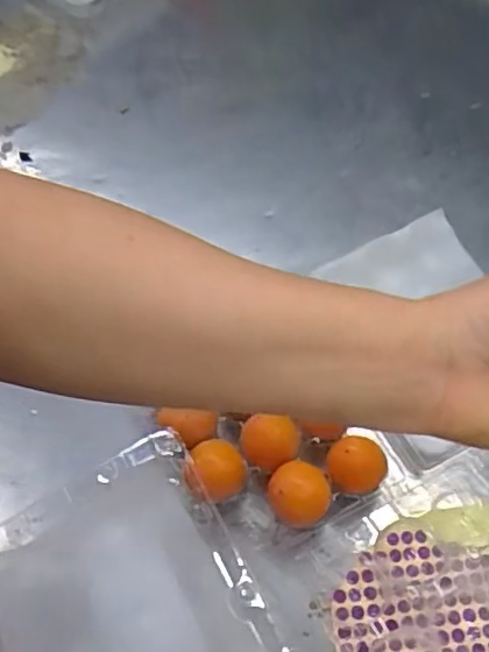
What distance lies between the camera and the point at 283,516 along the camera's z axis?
1.526ft

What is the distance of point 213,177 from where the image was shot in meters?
0.746

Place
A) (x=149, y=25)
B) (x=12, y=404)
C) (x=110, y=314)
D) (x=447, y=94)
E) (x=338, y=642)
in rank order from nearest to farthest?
(x=110, y=314) < (x=338, y=642) < (x=12, y=404) < (x=447, y=94) < (x=149, y=25)

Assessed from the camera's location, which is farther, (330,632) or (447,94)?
(447,94)

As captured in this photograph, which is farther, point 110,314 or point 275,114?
point 275,114

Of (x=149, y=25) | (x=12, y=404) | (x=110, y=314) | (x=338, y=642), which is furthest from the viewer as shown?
(x=149, y=25)

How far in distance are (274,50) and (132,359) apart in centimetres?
70.4

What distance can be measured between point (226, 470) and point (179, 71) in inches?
20.38

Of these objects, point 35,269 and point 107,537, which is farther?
point 107,537

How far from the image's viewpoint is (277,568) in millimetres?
477

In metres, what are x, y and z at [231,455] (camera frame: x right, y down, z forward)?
(-0.009, 0.094, 0.489)

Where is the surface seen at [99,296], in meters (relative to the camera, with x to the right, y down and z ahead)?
(-0.055, -0.011, 0.271)

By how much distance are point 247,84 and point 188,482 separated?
0.517 meters

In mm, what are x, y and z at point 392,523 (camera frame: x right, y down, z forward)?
(105, 140, 469)

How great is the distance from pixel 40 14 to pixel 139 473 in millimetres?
663

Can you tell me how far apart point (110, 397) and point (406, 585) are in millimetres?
277

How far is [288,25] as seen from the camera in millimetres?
901

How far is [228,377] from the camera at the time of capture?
0.914 feet

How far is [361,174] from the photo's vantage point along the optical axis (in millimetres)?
719

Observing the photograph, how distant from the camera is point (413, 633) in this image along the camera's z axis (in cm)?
44.2

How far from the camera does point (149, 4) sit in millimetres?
943

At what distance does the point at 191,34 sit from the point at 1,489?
638 millimetres

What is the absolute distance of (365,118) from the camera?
760 mm
